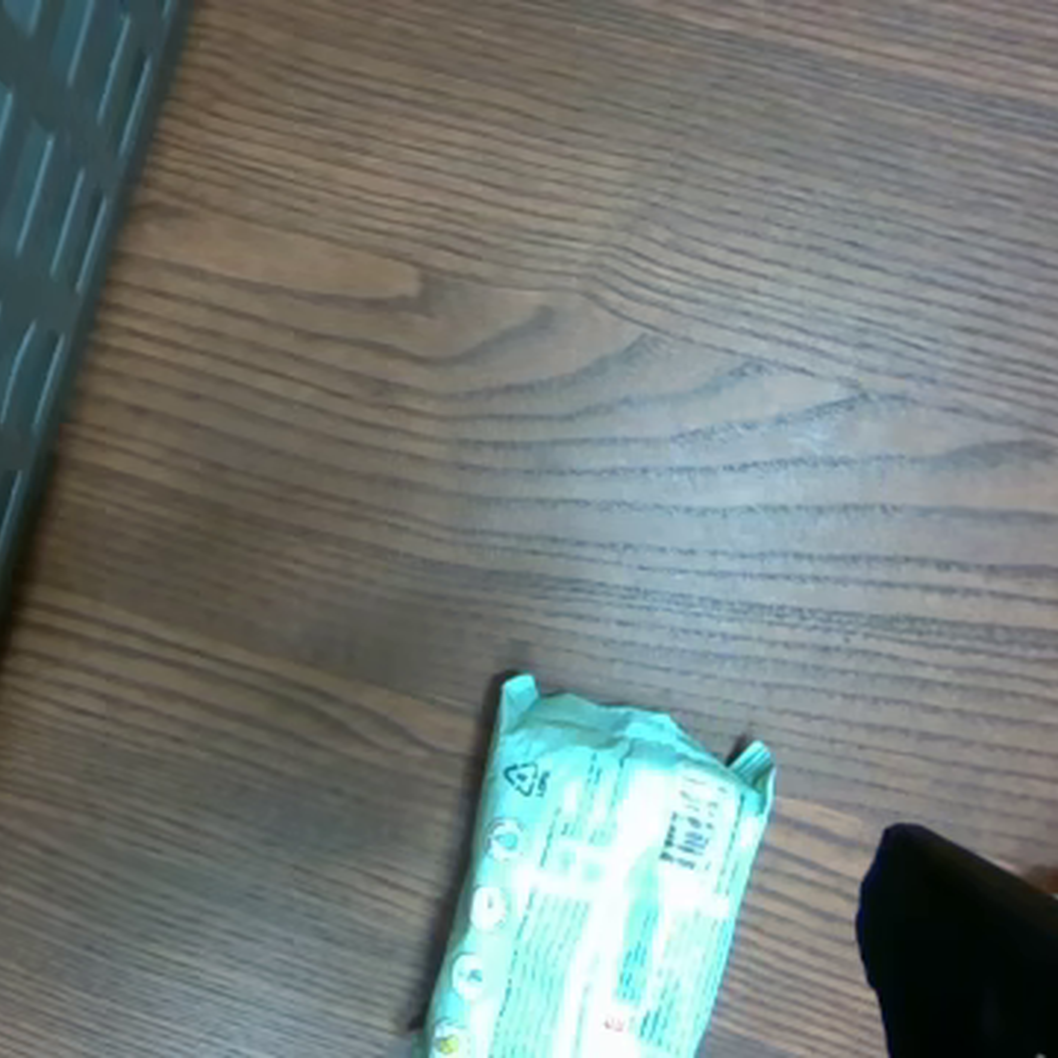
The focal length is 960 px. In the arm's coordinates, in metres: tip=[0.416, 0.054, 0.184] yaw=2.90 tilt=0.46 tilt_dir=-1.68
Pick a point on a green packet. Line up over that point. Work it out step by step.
Green packet: pixel (618, 824)
Spot straight below the gripper: (428, 645)
Gap right in the image ≈ 0.053 m
Gap up in the image ≈ -0.045 m
Image right, in the arm's axes = (cos(yaw), sin(yaw)) = (cos(2.90), sin(2.90)) = (-0.971, 0.239)
Image up, in the arm's axes = (-sin(yaw), cos(yaw)) = (-0.239, -0.971)
Move = gap right * image right + gap up * image up = 0.053 * (-0.971, 0.239) + (-0.045) * (-0.239, -0.971) = (-0.041, 0.056) m
Goal = tip + move = (0.416, 0.054) + (-0.041, 0.056) = (0.375, 0.110) m
Length of the move = sqrt((-0.041)^2 + 0.056^2) = 0.069 m
Lined up before moving (within 0.02 m)? 0.069 >= 0.02, so no
